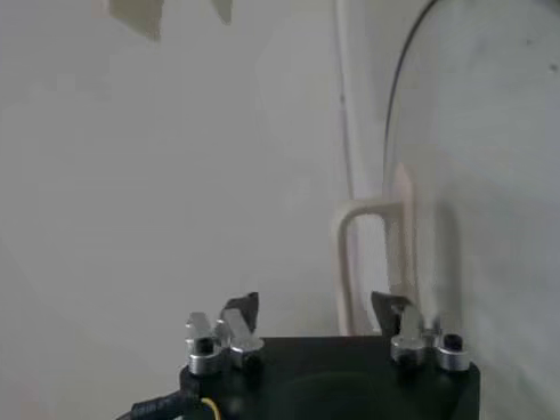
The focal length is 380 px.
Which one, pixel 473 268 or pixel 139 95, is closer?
pixel 473 268

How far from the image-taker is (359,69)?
16.94 inches

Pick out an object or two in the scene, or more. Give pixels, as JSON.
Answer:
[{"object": "handle", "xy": [341, 263]}]

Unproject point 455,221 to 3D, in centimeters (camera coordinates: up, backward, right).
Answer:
(-0.7, -20.6, 9.9)

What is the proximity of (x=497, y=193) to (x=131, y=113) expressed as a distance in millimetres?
540

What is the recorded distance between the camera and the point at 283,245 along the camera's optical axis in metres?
0.602

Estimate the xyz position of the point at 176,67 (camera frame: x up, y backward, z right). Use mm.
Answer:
(210, -562, -153)

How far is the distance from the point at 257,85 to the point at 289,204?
7.35 inches

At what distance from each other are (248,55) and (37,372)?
634 mm

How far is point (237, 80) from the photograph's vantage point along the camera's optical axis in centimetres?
56.2

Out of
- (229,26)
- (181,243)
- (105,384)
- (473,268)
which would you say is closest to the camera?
(473,268)

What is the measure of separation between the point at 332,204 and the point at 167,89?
305 mm

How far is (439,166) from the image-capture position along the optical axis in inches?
8.57

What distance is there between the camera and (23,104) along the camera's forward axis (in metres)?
0.576

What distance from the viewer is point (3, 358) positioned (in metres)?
0.650

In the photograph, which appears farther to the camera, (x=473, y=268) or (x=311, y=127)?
(x=311, y=127)

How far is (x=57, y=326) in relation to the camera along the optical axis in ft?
2.093

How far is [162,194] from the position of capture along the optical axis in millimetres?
595
